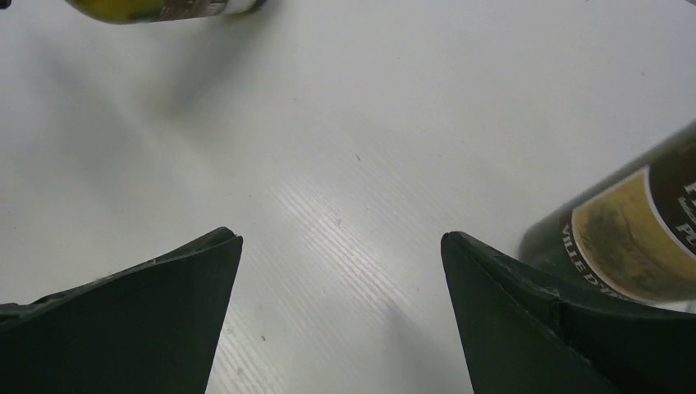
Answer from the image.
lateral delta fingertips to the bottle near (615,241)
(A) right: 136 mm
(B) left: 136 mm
A
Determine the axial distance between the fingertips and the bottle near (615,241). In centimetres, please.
1.2 cm
